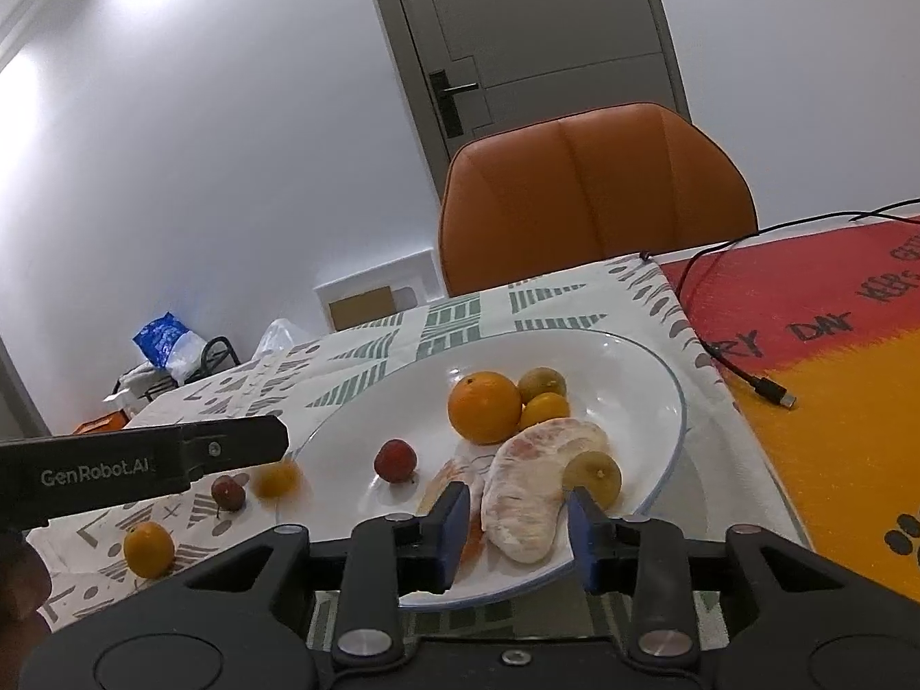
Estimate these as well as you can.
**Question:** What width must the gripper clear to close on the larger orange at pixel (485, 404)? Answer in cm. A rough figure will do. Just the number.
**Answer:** 4

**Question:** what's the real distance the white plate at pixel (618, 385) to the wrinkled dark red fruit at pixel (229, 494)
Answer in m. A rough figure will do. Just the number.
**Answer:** 0.26

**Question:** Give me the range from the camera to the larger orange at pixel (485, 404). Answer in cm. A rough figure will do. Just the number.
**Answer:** 28

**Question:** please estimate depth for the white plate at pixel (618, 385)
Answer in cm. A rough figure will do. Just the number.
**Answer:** 27

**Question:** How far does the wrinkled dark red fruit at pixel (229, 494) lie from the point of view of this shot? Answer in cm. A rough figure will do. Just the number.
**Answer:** 30

